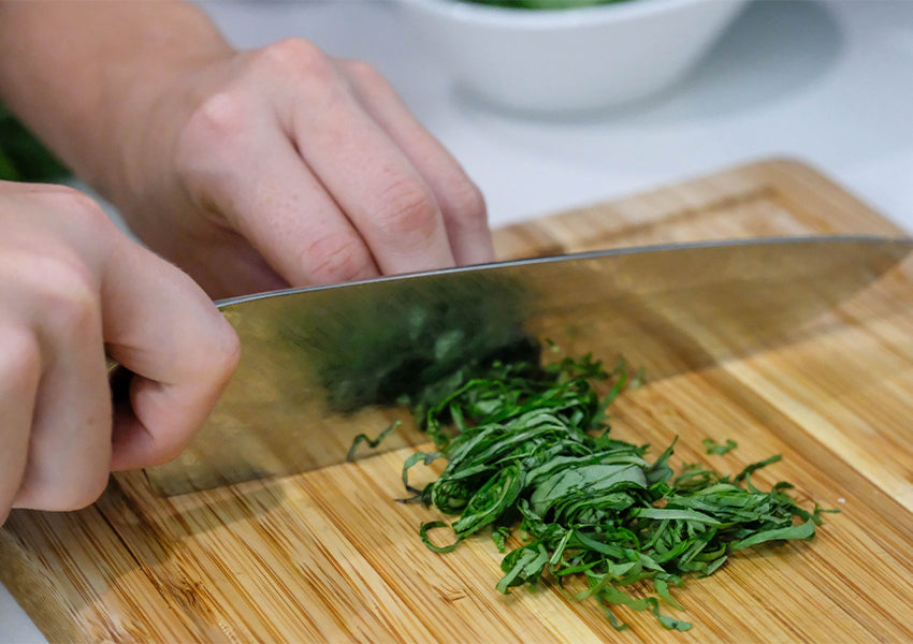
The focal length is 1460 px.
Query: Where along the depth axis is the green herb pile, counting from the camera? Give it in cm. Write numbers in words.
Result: Forty centimetres
